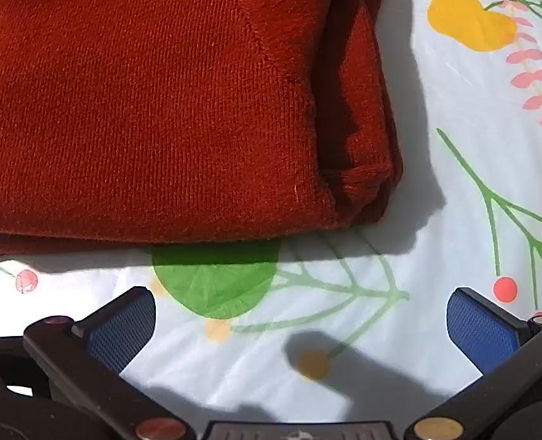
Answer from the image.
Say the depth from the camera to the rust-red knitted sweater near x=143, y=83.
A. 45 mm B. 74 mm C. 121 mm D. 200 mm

D

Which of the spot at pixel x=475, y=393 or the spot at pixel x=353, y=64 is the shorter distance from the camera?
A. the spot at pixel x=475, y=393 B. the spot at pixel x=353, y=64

A

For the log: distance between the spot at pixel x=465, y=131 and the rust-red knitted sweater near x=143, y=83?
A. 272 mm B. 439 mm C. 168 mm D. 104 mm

C

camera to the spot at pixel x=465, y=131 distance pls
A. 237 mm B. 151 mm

A

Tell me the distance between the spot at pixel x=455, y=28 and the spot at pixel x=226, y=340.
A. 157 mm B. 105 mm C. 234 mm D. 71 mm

C

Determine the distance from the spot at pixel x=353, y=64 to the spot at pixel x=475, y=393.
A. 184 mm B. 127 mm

A

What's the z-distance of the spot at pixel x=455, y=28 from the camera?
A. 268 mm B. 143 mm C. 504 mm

A

